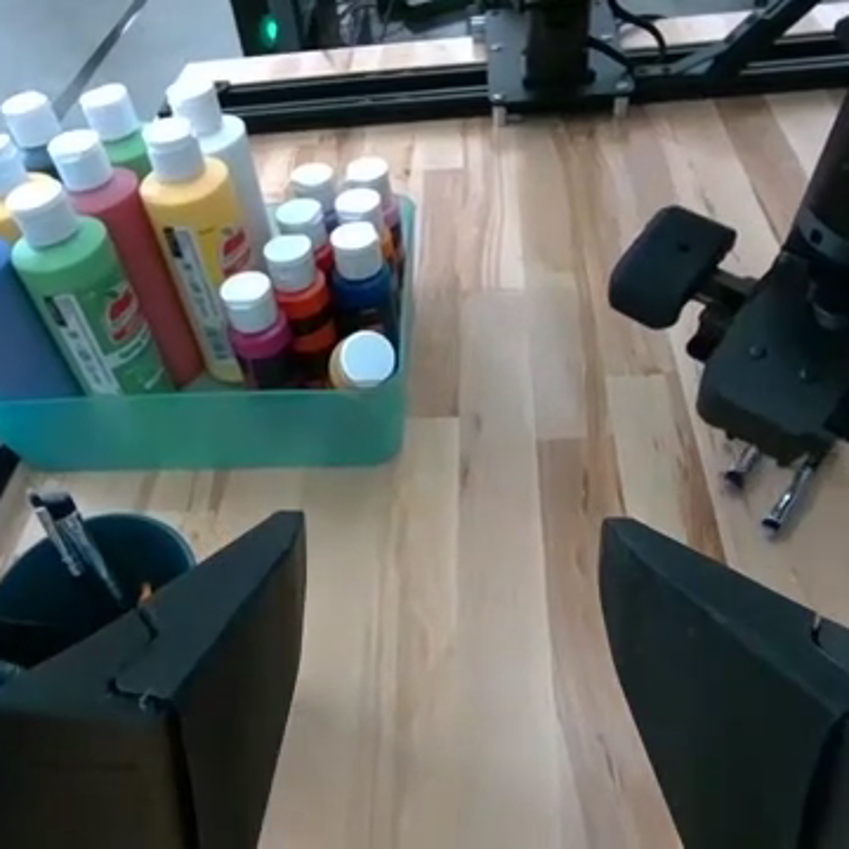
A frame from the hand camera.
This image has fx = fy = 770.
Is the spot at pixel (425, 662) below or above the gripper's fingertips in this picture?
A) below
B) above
A) below
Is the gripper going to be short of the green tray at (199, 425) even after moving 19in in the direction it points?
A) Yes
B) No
B) No
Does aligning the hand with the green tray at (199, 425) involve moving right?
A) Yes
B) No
B) No
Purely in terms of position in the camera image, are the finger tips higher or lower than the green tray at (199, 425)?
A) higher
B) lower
B) lower
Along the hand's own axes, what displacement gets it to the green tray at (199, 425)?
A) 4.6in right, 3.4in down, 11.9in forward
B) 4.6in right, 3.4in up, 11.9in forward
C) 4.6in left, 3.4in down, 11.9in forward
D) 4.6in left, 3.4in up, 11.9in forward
C) 4.6in left, 3.4in down, 11.9in forward
